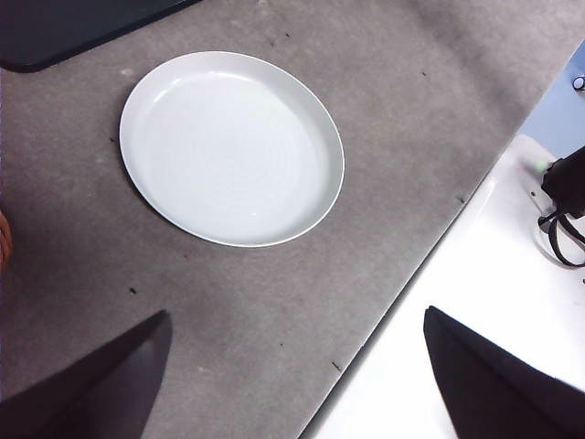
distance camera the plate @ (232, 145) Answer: 35.9 cm.
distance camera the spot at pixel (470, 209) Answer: 42.8 cm.
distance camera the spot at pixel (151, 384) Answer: 10.8 cm.
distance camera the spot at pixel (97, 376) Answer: 8.5 cm.
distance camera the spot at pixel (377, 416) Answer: 31.3 cm.
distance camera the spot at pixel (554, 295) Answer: 42.2 cm.
